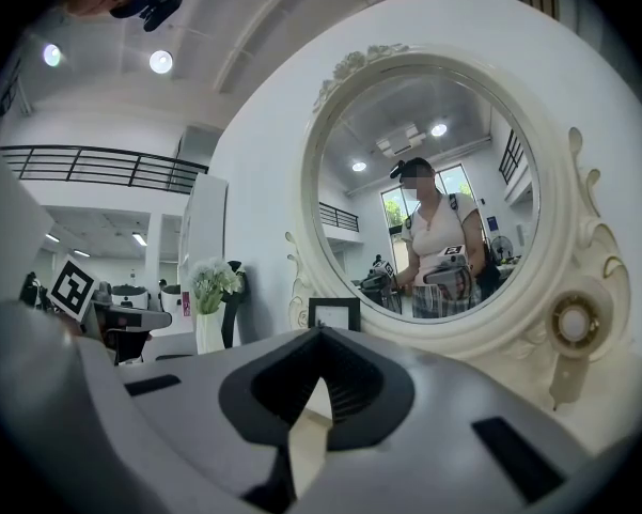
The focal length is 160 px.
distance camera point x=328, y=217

371 mm.

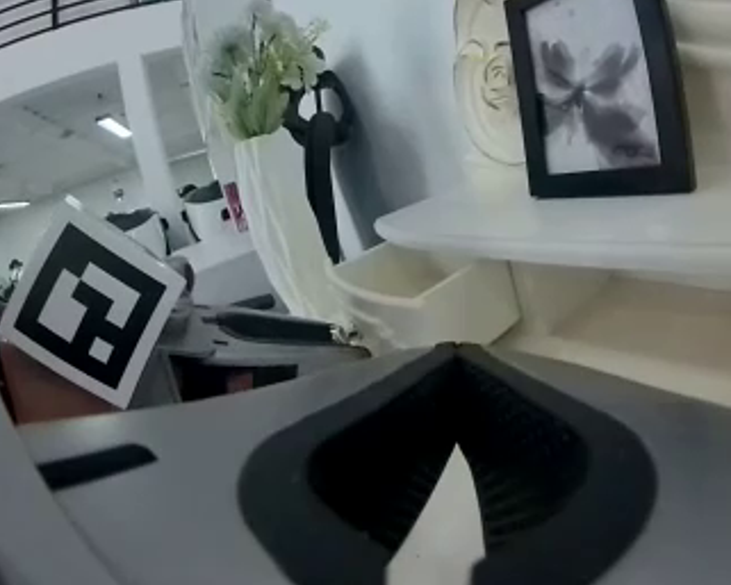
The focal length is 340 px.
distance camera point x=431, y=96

407 mm.

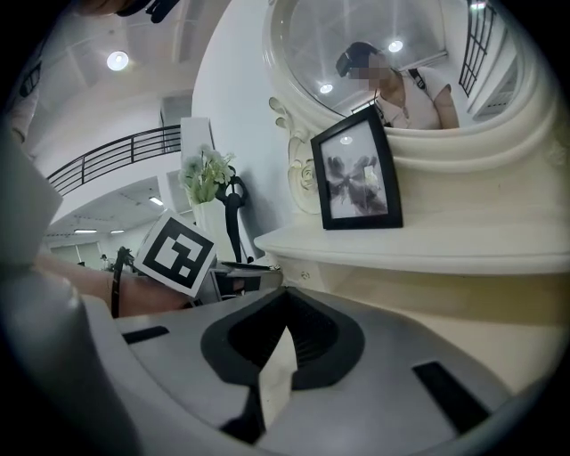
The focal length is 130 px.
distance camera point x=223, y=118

684 mm.

